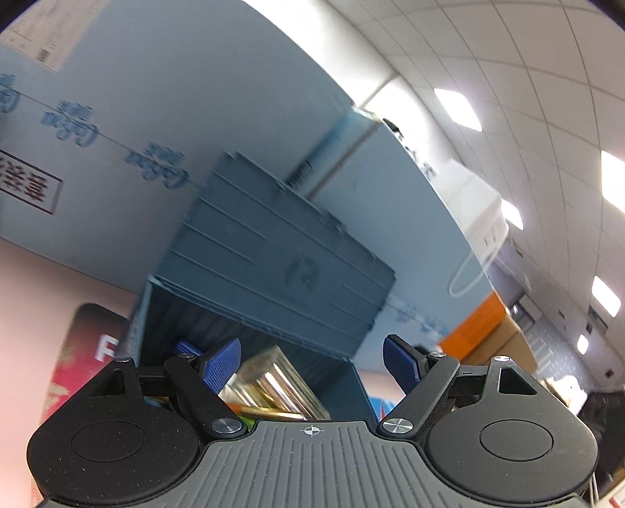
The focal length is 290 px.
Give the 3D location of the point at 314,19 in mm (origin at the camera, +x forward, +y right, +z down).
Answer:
(2684, 13, -3181)

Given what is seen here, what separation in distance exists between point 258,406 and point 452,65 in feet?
10.950

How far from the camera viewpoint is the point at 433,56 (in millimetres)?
2314

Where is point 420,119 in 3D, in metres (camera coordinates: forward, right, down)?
(3.794, 1.620, -2.278)

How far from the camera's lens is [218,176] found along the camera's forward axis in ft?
0.573

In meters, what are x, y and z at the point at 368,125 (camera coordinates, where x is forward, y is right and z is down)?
(0.216, 0.045, -0.118)

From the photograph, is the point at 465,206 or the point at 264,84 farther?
the point at 465,206

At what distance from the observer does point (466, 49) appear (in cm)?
178.4

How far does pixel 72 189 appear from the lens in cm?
17.0

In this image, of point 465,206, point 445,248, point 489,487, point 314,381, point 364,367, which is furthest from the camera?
point 364,367

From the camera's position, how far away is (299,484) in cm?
4.4

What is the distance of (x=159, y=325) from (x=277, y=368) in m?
0.093

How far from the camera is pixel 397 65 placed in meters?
3.168

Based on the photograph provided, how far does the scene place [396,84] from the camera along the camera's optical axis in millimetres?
3413

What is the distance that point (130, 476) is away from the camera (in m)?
0.037

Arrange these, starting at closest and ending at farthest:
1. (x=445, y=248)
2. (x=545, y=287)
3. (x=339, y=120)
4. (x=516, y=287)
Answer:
(x=339, y=120), (x=445, y=248), (x=545, y=287), (x=516, y=287)

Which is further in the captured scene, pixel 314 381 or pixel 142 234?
pixel 314 381

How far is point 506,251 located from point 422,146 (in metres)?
3.176

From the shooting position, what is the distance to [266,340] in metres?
0.228

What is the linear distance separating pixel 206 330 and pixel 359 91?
4.099 meters

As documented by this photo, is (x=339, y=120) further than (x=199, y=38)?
Yes

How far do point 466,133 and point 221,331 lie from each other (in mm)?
4370

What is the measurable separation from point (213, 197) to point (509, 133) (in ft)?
11.365
